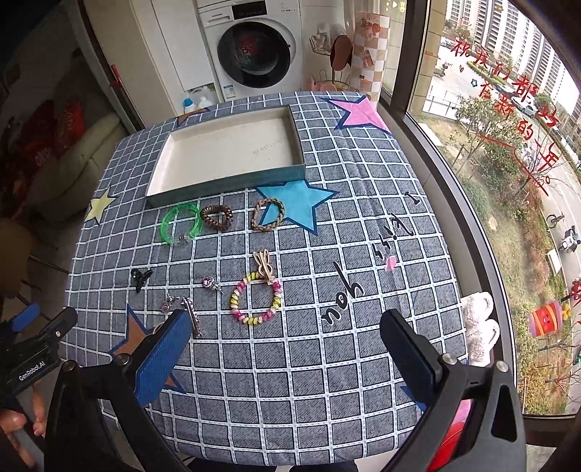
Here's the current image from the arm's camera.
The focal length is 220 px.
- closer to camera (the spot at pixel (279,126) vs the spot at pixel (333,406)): spot at pixel (333,406)
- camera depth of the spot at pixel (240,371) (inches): 9.7
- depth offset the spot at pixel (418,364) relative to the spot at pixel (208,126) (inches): -14.5
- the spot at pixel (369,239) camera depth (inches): 11.9
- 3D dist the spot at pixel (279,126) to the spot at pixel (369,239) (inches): 12.2
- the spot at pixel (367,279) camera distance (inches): 11.0
